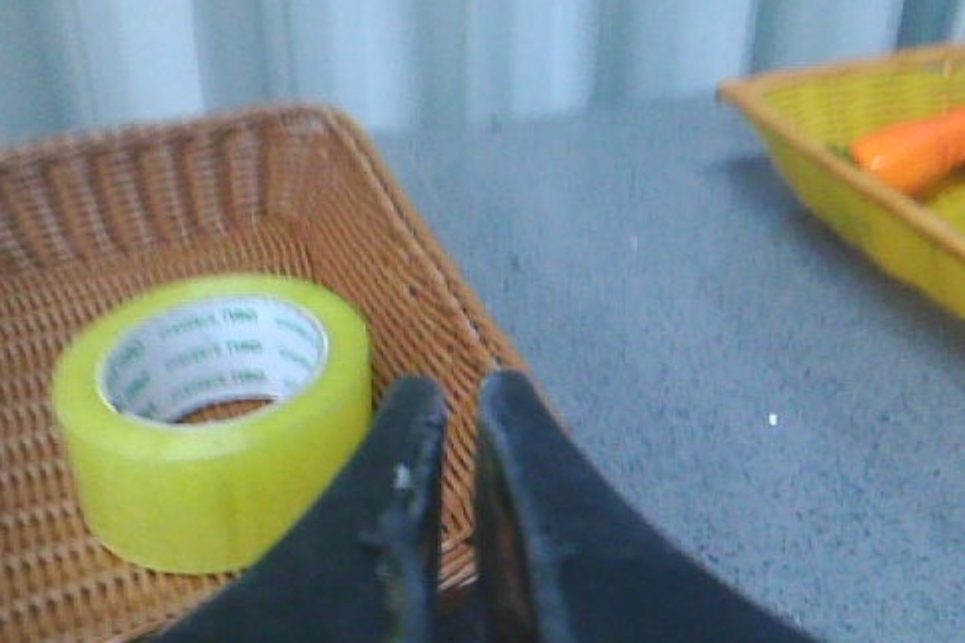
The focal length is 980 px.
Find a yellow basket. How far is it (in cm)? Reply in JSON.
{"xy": [944, 236], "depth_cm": 41.9}
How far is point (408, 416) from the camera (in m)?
0.099
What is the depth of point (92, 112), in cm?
67.9
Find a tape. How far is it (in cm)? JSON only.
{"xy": [180, 496], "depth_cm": 31.2}
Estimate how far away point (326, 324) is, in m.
0.364
